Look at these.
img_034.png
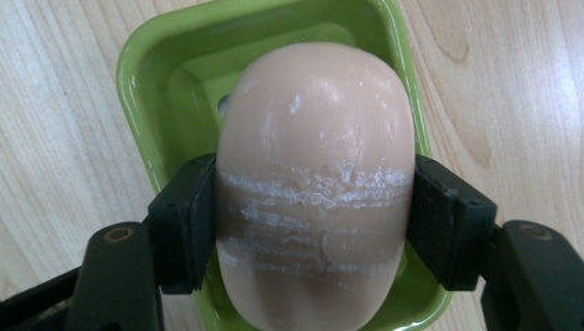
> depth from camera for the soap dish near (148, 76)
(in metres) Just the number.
0.098
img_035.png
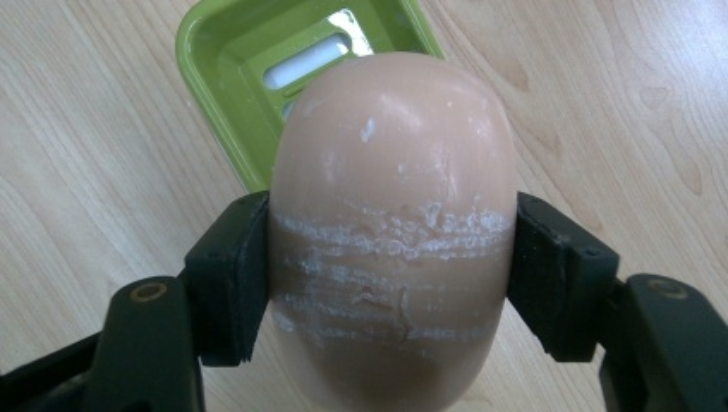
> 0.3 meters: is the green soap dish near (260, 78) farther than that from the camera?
nope
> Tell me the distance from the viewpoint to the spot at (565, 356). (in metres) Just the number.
0.076
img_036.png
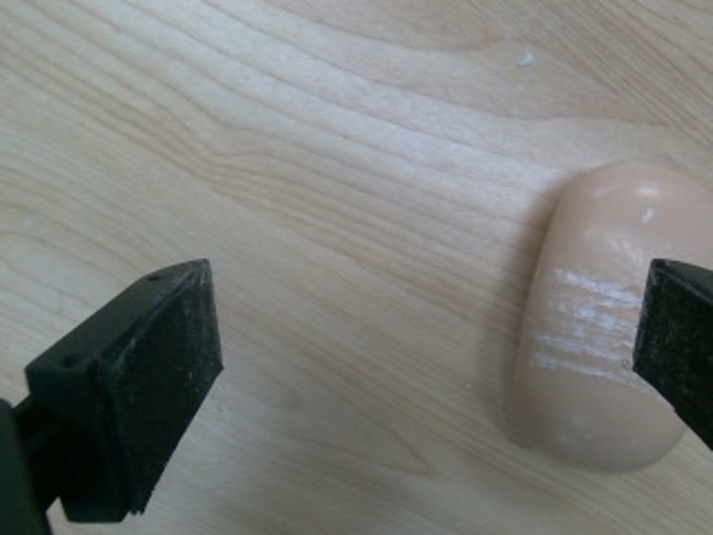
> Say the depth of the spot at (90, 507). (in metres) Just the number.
0.067
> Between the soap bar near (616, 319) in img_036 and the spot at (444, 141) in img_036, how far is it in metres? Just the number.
0.072
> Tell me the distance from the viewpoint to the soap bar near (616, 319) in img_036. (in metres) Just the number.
0.125
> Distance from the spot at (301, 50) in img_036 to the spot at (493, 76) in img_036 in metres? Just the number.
0.059
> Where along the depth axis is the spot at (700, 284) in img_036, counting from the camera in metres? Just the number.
0.075
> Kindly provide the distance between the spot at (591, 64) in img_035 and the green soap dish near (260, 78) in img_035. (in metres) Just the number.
0.162
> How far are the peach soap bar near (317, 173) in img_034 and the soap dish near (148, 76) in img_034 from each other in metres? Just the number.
0.066
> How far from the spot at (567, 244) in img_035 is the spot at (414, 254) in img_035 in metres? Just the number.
0.030
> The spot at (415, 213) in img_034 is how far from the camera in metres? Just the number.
0.089
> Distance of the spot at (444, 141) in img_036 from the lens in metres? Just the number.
0.149
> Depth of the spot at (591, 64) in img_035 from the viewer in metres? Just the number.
0.184
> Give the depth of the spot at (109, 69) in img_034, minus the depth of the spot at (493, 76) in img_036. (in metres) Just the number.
-0.027
